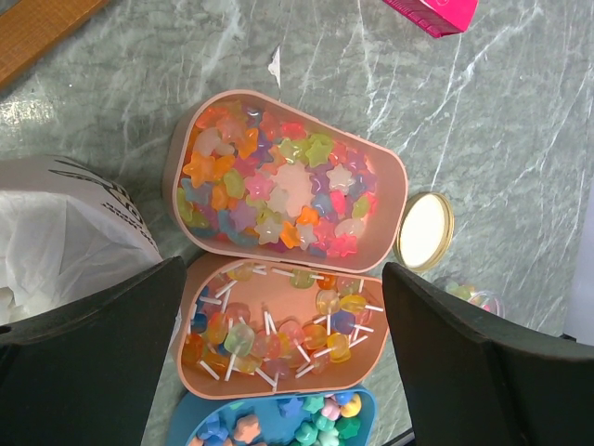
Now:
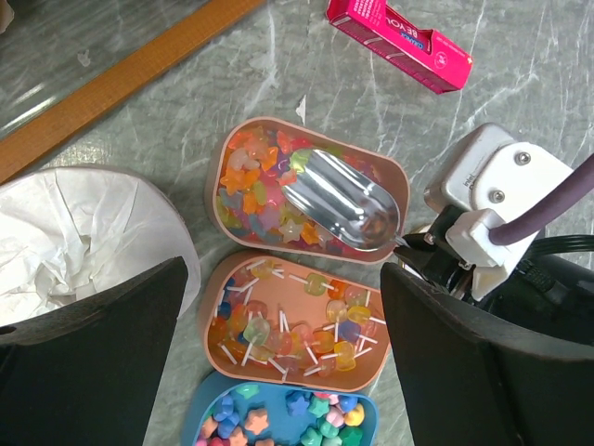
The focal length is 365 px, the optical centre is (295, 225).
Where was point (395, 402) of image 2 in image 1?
[390, 380]
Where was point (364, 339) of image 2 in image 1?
[358, 328]
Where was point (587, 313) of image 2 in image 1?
moved
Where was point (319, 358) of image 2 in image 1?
[311, 355]
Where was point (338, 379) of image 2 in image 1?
[333, 375]
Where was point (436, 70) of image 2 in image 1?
[437, 7]
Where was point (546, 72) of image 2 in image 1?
[551, 6]
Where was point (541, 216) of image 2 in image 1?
moved
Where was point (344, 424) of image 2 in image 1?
[341, 415]
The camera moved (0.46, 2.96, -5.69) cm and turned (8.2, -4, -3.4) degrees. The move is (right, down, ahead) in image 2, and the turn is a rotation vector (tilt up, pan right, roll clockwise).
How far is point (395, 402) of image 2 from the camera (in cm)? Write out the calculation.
Match in image 1: (390, 380)
Lens distortion: small
Corrected for the turn = (390, 380) rotated by (-8.2, 4, 3.4) degrees = (414, 457)
Parallax in y = 457 − 402 = 55 px
Pixels from centre = 457 − 225 = 232 px
Depth = (focal length × move down − pixels from centre × move ahead) ÷ parallax = (365 × 2.96 − 232 × (-5.69)) ÷ 55 = (1080.4 − (-1320.08)) ÷ 55 = 2400.48 ÷ 55 = 43.6 cm
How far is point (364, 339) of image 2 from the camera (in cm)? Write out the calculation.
Match in image 1: (358, 328)
Lens distortion: small
Corrected for the turn = (358, 328) rotated by (-8.2, 4, 3.4) degrees = (381, 394)
Parallax in y = 394 − 339 = 55 px
Pixels from centre = 394 − 225 = 169 px
Depth = (focal length × move down − pixels from centre × move ahead) ÷ parallax = (365 × 2.96 − 169 × (-5.69)) ÷ 55 = (1080.4 − (-961.61)) ÷ 55 = 2042.01 ÷ 55 = 37.1 cm
